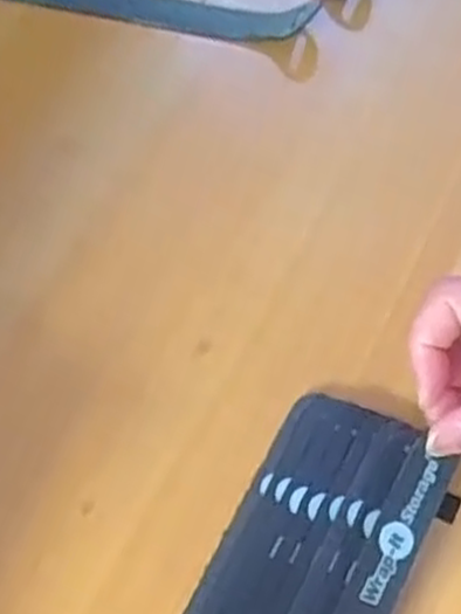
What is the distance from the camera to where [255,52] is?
0.46 meters

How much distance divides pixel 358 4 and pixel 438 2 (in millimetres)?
41

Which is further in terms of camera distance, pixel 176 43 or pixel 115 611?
pixel 176 43

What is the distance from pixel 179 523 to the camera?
1.058 feet

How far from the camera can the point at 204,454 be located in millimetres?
336

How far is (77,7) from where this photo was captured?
47.8 centimetres

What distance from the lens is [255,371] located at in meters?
0.35

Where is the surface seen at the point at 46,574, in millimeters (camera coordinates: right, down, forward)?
(-70, 102, 323)

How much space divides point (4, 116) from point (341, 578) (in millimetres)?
302

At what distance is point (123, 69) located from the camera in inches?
18.19

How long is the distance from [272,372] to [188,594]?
0.10 meters

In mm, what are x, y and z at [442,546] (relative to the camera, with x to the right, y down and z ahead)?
(80, 90, 316)

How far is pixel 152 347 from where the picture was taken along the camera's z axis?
366 millimetres

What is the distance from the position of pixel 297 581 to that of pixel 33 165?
10.09 inches

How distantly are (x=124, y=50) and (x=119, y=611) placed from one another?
0.955 ft

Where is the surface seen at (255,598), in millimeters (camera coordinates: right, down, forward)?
(9, 106, 304)

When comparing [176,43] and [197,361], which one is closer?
[197,361]

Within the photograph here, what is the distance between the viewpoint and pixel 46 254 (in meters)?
0.41

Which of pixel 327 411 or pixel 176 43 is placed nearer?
pixel 327 411

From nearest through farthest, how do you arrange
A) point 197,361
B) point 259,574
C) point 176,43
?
point 259,574 < point 197,361 < point 176,43

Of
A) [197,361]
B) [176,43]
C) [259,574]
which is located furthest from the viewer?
[176,43]

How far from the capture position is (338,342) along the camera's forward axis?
14.16 inches

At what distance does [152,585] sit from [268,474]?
0.06m
